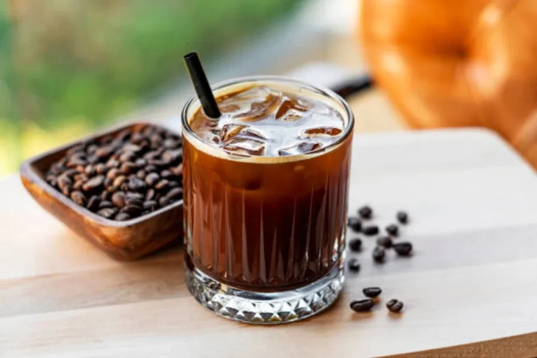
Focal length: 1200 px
I'd like the distance from the camera to the iced coffee drink at [267, 199]. A rough figure will do. The depth at the iced coffee drink at [267, 199] is 56 cm.
Give the depth of the wooden bowl at [95, 224] relative to the camera. A rough figure will do. The depth at the wooden bowl at [95, 224] is 61 cm.
How much distance separates the camera from the black drinking straw at [201, 85]? A rough figure will do. The distance from the camera to the black drinking straw at [201, 85] is 59 cm.
Tell me the distance from the viewpoint to the ice cube at [245, 146]. A rough figure will do. Along the camera's viewing axis, the ice cube at [245, 146] is 56 cm out.
